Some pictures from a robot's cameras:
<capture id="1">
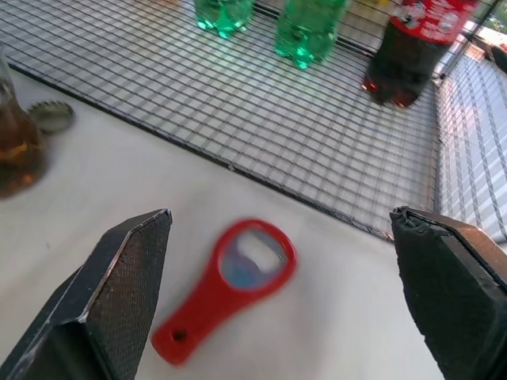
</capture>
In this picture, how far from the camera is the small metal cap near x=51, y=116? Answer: The small metal cap near x=51, y=116 sits about 21.5 cm away.
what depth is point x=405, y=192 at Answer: Roughly 24.0 cm from the viewpoint.
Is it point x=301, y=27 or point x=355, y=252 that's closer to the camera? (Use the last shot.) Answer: Closer: point x=355, y=252
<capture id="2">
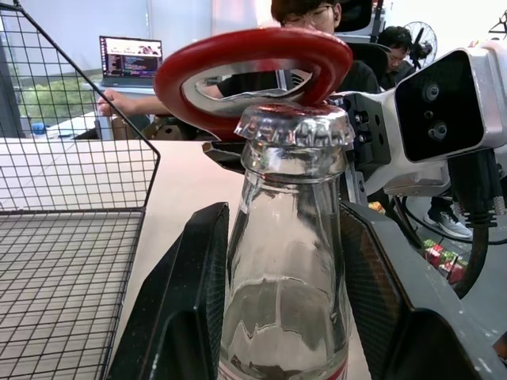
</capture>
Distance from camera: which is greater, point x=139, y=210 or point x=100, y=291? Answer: Looks like point x=139, y=210.
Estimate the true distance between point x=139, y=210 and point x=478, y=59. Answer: approx 33.4 cm
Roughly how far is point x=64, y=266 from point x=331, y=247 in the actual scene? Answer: approx 27.4 cm
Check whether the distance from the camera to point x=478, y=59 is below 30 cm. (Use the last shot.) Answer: yes
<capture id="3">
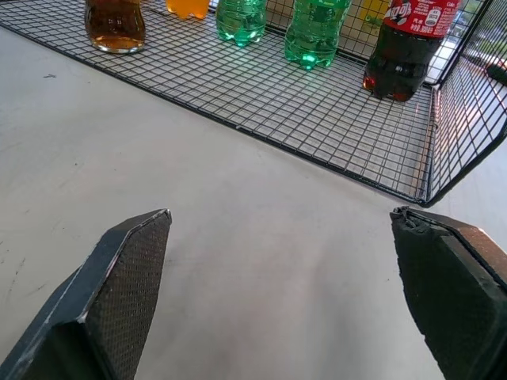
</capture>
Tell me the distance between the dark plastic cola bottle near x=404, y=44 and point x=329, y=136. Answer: Just about 13.0 cm.
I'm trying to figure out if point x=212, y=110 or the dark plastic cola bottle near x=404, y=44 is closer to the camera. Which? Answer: Pretty sure it's point x=212, y=110.
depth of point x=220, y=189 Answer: Estimated at 18.6 cm.
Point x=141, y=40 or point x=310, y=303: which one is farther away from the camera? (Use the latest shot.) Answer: It's point x=141, y=40.
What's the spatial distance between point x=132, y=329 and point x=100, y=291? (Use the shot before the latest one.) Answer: Roughly 22.4 cm in a straight line.
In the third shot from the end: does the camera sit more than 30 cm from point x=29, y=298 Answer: no
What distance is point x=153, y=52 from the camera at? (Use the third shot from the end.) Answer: Roughly 29.1 cm from the viewpoint.
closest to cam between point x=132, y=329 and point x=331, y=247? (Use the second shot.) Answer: Looks like point x=132, y=329.
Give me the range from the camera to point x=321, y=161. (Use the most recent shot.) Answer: Depth: 22.4 cm.
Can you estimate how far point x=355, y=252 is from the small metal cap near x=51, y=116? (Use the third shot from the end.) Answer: 22.4 cm or so.
